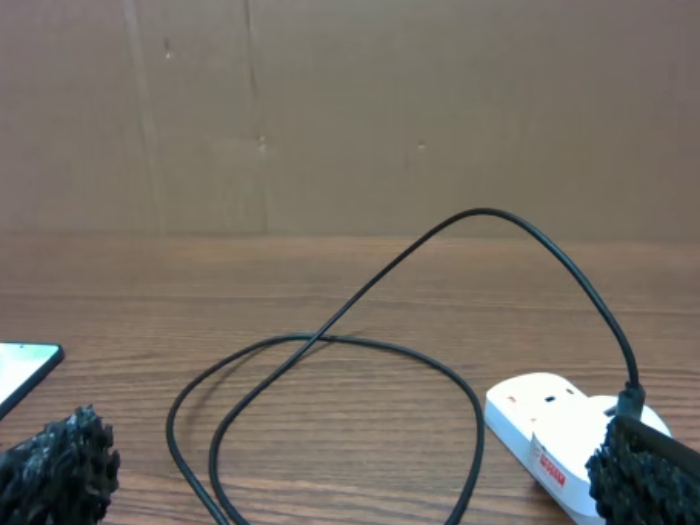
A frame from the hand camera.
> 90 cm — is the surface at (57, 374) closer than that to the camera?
yes
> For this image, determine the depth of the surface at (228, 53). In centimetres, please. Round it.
around 56 cm
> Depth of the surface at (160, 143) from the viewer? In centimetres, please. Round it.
around 62 cm
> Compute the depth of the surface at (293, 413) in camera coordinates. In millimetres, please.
around 359 mm
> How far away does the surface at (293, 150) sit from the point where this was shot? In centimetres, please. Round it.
around 60 cm
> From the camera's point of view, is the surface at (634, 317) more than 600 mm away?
no
